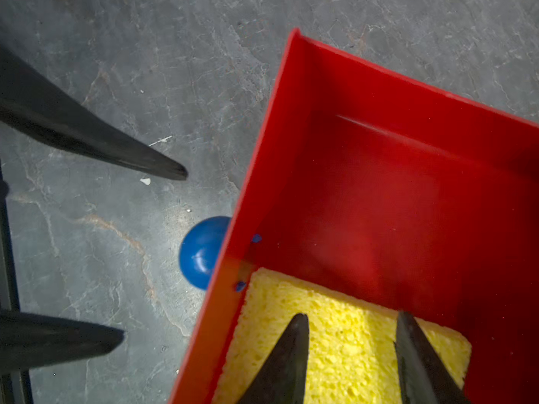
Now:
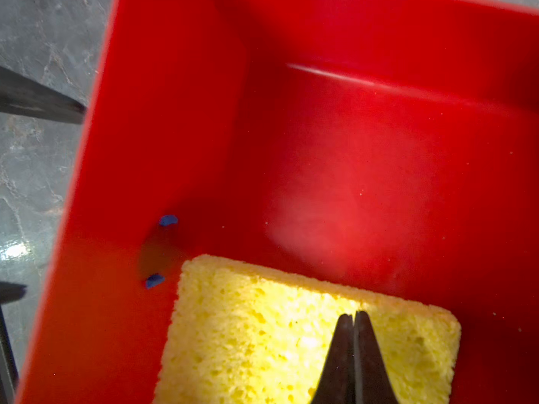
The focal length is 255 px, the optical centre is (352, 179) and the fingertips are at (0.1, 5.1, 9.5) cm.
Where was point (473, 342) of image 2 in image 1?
[480, 359]
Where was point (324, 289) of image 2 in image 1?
[364, 306]
